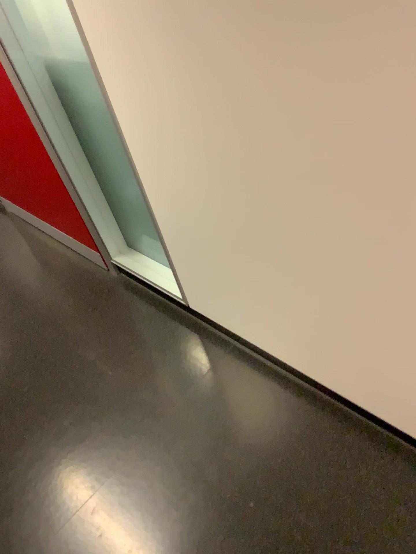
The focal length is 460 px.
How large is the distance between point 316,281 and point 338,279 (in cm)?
6

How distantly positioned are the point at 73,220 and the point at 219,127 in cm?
120

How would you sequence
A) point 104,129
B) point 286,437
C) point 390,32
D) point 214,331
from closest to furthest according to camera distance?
point 390,32, point 286,437, point 104,129, point 214,331

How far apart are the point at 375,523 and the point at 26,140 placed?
1.64 meters

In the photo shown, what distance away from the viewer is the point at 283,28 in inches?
25.4

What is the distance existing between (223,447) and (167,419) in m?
0.20

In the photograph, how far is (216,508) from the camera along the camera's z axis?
1.18 meters

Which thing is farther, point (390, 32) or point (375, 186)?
point (375, 186)

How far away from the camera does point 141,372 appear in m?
1.54

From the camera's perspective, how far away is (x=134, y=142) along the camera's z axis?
1133mm

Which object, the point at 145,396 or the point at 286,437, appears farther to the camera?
the point at 145,396

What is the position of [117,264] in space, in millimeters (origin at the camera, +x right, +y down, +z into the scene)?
(-379, -30, 1932)

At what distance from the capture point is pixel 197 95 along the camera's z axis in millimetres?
858

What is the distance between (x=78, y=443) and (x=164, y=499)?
34cm

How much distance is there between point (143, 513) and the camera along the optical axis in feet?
3.97

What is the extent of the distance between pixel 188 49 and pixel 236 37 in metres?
0.12

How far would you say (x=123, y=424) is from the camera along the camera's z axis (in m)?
1.41

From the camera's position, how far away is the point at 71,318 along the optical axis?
5.96 feet

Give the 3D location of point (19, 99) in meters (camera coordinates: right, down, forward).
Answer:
(-0.60, -0.55, 1.47)

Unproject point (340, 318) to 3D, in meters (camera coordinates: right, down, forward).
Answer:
(0.29, 0.10, 1.00)

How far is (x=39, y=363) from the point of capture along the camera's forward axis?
1684 mm

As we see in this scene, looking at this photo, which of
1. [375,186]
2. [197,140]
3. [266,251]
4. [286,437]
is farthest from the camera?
[286,437]
